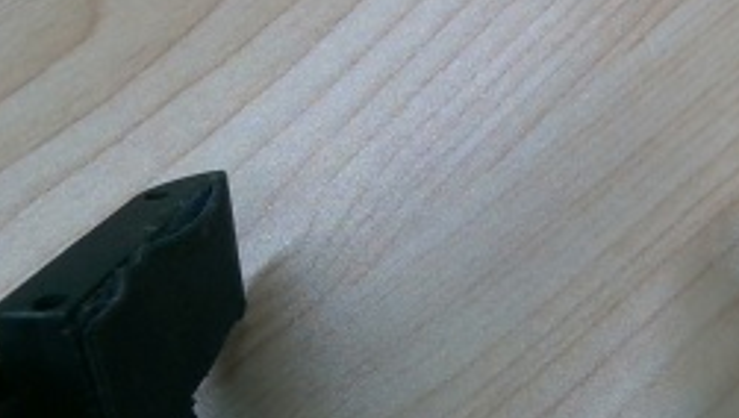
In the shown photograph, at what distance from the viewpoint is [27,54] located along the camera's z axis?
0.429ft

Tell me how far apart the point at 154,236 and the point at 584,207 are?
0.066m

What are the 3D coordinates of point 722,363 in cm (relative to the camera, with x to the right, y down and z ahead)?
(5.4, 2.4, 9.0)

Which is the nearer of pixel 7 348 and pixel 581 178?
pixel 7 348

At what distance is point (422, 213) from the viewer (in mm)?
107

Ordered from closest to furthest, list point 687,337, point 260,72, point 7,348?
1. point 7,348
2. point 687,337
3. point 260,72

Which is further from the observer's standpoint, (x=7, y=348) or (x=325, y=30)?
(x=325, y=30)

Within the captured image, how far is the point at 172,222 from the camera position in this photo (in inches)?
3.13

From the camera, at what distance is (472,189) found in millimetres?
108

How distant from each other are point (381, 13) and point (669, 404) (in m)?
0.087

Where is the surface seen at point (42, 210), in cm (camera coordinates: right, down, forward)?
(-5.4, 0.0, 11.6)

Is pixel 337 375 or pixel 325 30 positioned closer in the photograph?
pixel 337 375

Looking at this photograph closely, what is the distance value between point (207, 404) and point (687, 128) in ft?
0.301

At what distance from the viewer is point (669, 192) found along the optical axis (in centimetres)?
10.3

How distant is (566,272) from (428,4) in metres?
0.060

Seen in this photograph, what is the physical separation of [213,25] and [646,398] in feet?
0.337

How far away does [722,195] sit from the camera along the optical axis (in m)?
0.101

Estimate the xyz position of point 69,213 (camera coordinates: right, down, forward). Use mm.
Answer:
(-50, 1, 115)

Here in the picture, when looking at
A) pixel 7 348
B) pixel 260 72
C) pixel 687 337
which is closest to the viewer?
pixel 7 348

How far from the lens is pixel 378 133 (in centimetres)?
11.4

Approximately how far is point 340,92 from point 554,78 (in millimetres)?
39

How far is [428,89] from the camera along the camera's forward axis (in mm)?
117

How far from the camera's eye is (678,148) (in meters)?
0.106
